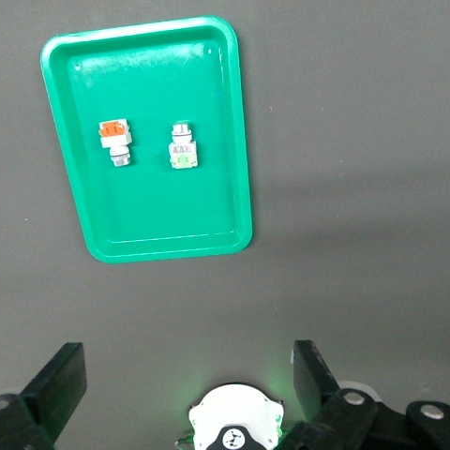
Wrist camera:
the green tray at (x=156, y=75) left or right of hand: Left.
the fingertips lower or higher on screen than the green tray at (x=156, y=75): Lower.
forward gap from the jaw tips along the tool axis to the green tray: 0.37 m.
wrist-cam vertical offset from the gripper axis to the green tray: Up: 0.25 m.
